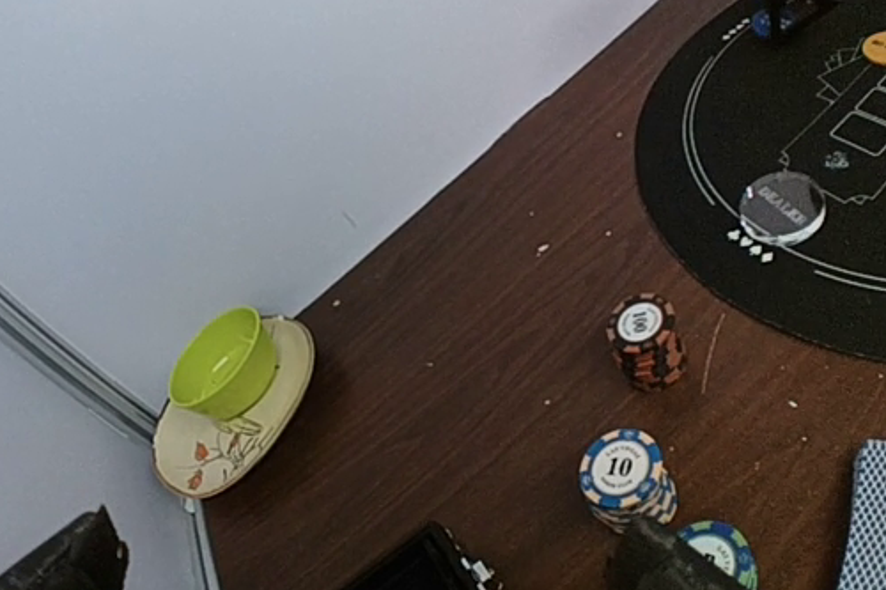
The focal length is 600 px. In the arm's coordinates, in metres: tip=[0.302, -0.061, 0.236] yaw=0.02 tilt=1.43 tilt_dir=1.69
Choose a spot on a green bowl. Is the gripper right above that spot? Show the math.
Green bowl: pixel (234, 385)
Where the gripper would land: below the picture
Offset right in the picture ≈ -0.248 m
Offset up in the picture ≈ 0.292 m
Picture right, in the arm's axes = (cos(yaw), sin(yaw)) = (cos(0.02), sin(0.02)) = (1.000, 0.020)
Picture up, in the arm's axes = (-sin(yaw), cos(yaw)) = (-0.020, 1.000)
Move = offset right × picture right + offset up × picture up = -0.248 × (1.000, 0.020) + 0.292 × (-0.020, 1.000) = (-0.254, 0.287) m
Target = tip + move = (0.302, -0.061) + (-0.254, 0.287) = (0.048, 0.226) m
Length of the move = √((-0.254)² + 0.287²) = 0.383 m
Lined up (within 0.02 m)? 0.383 ≥ 0.02, so no
